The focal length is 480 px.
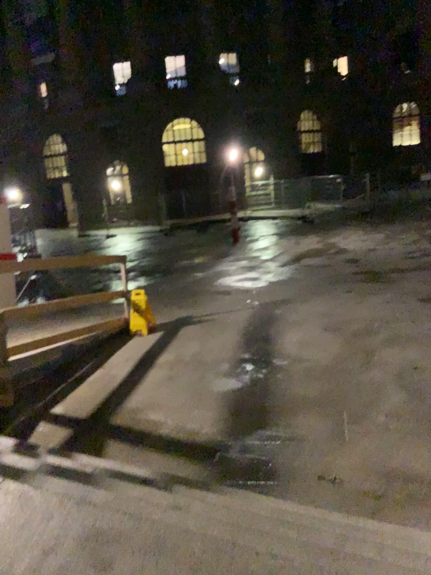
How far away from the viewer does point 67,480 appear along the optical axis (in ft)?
8.58

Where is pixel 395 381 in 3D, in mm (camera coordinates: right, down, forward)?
(1791, 998, 4777)

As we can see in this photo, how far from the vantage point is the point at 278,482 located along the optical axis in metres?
3.34

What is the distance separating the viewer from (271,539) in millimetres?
1917

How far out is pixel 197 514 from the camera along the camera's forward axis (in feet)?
7.33

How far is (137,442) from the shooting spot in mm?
4074

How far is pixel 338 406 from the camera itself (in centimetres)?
439

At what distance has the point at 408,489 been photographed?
320 centimetres

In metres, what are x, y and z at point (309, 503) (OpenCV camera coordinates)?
(0.61, 1.43, 3.10)

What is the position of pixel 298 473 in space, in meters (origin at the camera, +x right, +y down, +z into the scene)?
(0.60, 1.38, 3.46)

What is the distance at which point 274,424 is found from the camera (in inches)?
165

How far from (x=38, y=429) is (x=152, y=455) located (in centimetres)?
131

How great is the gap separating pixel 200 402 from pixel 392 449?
183cm

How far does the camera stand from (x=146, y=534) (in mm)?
1876
